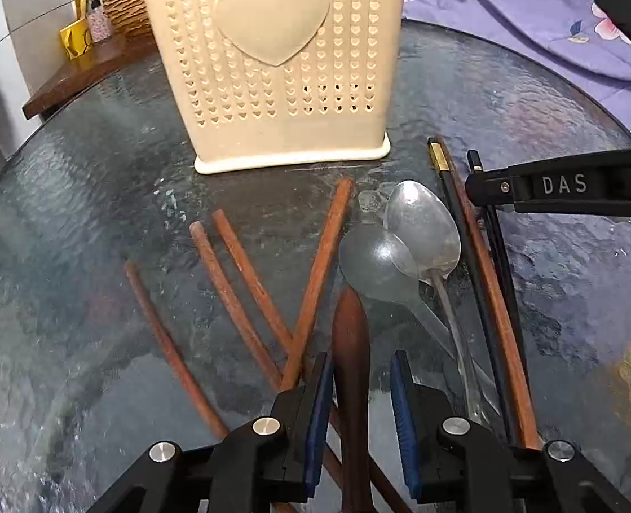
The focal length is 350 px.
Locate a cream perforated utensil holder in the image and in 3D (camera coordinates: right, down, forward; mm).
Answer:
[273,50], at (-25, -107, 157)

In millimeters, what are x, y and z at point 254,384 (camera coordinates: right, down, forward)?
(-27, 53, 137)

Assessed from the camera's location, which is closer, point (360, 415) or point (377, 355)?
point (360, 415)

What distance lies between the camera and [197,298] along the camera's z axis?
16.5cm

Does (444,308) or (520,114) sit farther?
(520,114)

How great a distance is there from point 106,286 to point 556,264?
25.8 centimetres

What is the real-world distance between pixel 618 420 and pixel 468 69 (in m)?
0.377

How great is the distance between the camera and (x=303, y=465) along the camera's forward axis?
6.5 cm

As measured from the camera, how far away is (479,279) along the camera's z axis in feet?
0.502

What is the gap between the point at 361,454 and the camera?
9.9 cm

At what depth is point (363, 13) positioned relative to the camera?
141 mm

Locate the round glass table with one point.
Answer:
(53, 207)

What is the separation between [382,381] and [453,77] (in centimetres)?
32.4

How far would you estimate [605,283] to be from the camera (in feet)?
0.487

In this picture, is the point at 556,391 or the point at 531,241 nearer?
the point at 556,391

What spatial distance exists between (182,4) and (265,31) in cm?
4.8

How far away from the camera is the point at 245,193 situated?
20.9 centimetres

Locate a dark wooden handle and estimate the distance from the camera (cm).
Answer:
[351, 343], 12.1 cm

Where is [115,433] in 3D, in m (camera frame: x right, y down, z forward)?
(-0.095, 0.078, 0.124)

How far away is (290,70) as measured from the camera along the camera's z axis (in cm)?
16.9
